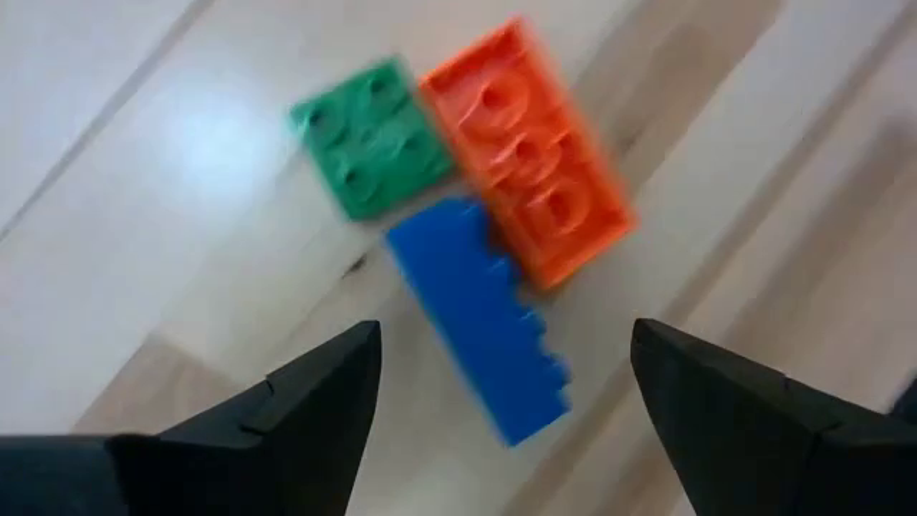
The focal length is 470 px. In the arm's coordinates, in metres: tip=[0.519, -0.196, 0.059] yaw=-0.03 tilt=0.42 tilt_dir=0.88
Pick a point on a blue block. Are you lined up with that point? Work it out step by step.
Blue block: at (463, 278)
Going straight down, the gripper lands at: (496, 338)
Error right in the picture ≈ -0.008 m
Error up in the picture ≈ 0.015 m
Picture right, in the arm's axes = (cos(yaw), sin(yaw)) = (cos(-0.03), sin(-0.03)) = (1.000, -0.030)
Picture up, in the arm's axes = (-sin(yaw), cos(yaw)) = (0.030, 1.000)
Move = error right × picture right + error up × picture up = -0.008 × (1.000, -0.030) + 0.015 × (0.030, 1.000) = (-0.008, 0.015) m
New position = tip + move = (0.519, -0.196) + (-0.008, 0.015) = (0.511, -0.181) m
Length of the move = √((-0.008)² + 0.015²) = 0.017 m
Lined up (within 0.02 m)? 0.017 < 0.02, so yes
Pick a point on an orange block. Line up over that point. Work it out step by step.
Orange block: at (536, 171)
Going straight down, the gripper lands at: (496, 338)
Error right in the picture ≈ 0.013 m
Error up in the picture ≈ 0.042 m
Picture right, in the arm's axes = (cos(yaw), sin(yaw)) = (cos(-0.03), sin(-0.03)) = (1.000, -0.030)
Picture up, in the arm's axes = (-sin(yaw), cos(yaw)) = (0.030, 1.000)
Move = error right × picture right + error up × picture up = 0.013 × (1.000, -0.030) + 0.042 × (0.030, 1.000) = (0.014, 0.042) m
New position = tip + move = (0.519, -0.196) + (0.014, 0.042) = (0.533, -0.154) m
Length of the move = √(0.014² + 0.042²) = 0.044 m
Lined up before the move (within 0.02 m)? 0.044 ≥ 0.02, so no
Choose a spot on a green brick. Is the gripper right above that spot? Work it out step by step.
Green brick: at (370, 138)
Going straight down, the gripper lands at: (496, 338)
Error right in the picture ≈ -0.031 m
Error up in the picture ≈ 0.050 m
Picture right, in the arm's axes = (cos(yaw), sin(yaw)) = (cos(-0.03), sin(-0.03)) = (1.000, -0.030)
Picture up, in the arm's axes = (-sin(yaw), cos(yaw)) = (0.030, 1.000)
Move = error right × picture right + error up × picture up = -0.031 × (1.000, -0.030) + 0.050 × (0.030, 1.000) = (-0.029, 0.051) m
New position = tip + move = (0.519, -0.196) + (-0.029, 0.051) = (0.490, -0.145) m
Length of the move = √((-0.029)² + 0.051²) = 0.059 m
Lined up (within 0.02 m)? 0.059 ≥ 0.02, so no
